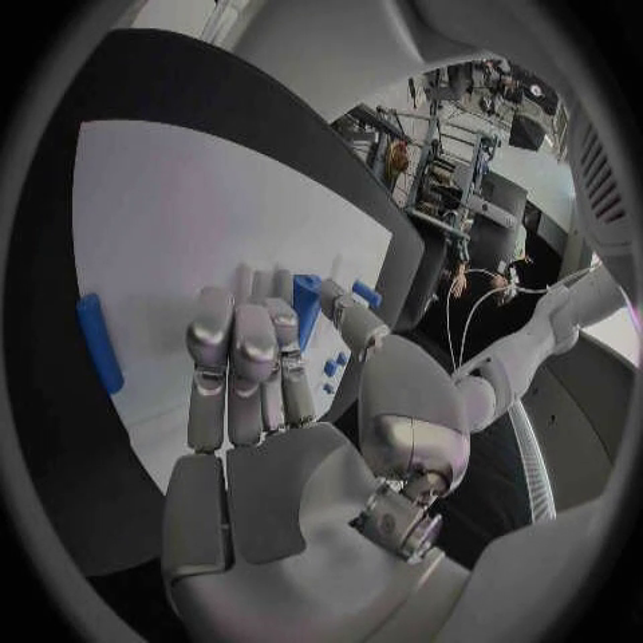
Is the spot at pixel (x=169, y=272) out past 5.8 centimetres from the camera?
Yep.
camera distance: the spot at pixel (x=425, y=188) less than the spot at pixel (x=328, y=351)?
Nope.
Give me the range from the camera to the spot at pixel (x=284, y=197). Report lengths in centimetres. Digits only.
12.1
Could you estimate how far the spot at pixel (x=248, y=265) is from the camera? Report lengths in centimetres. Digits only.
12.4
